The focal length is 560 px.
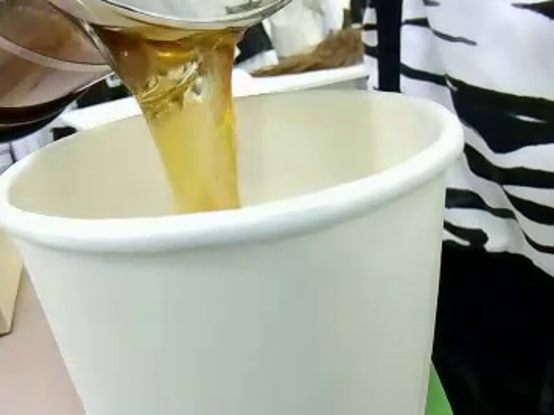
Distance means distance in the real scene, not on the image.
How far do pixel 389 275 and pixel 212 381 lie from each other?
0.091ft

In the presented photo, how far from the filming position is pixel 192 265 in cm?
6.5

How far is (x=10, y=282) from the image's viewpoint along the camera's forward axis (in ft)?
1.707

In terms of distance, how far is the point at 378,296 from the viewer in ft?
0.246

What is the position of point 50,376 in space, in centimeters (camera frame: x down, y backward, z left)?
(13.0, -39.9, 17.4)

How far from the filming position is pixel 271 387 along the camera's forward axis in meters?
0.074

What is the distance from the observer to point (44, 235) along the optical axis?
0.224 feet

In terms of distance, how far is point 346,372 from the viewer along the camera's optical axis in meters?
0.077

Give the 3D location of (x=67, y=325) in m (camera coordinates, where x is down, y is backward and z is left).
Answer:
(0.017, -0.077, 0.030)

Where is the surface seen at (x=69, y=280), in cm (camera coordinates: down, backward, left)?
(1.0, -7.1, 2.7)

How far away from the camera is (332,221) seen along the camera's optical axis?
0.066 m

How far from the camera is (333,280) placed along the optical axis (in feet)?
0.229

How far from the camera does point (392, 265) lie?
75 mm
